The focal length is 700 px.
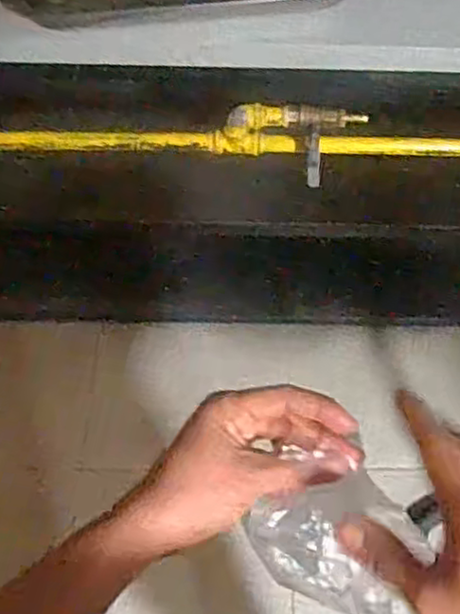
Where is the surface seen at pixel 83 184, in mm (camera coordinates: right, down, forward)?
(-284, -241, 1367)

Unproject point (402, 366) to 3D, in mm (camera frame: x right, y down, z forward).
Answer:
(362, 123, 1464)

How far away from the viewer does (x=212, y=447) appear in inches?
16.02

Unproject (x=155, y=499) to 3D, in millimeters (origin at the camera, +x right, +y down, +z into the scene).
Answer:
(-40, 104, 399)

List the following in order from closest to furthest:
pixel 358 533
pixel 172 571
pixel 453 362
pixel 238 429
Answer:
pixel 358 533 < pixel 238 429 < pixel 172 571 < pixel 453 362

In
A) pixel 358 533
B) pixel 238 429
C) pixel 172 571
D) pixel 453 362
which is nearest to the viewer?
pixel 358 533

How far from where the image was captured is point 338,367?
1483 millimetres

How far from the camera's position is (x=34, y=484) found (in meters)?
1.445

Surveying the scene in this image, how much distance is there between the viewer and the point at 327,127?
2.610ft

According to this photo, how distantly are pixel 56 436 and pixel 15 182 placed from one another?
50.7 centimetres

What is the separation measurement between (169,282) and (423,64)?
27.68 inches

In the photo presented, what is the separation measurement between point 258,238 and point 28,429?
1.950ft

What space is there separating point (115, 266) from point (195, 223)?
0.182 metres

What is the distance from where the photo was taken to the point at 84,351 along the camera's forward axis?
146.6 cm

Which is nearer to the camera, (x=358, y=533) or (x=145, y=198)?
(x=358, y=533)

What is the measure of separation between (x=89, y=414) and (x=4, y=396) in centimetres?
17.0

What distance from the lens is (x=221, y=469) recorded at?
1.322 feet

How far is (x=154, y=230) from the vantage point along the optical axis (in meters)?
1.412

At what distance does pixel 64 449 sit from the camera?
1.447 metres

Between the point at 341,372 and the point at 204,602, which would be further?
the point at 341,372

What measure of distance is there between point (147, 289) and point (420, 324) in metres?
0.572

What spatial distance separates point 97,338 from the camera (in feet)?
4.810

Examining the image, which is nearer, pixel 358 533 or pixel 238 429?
pixel 358 533
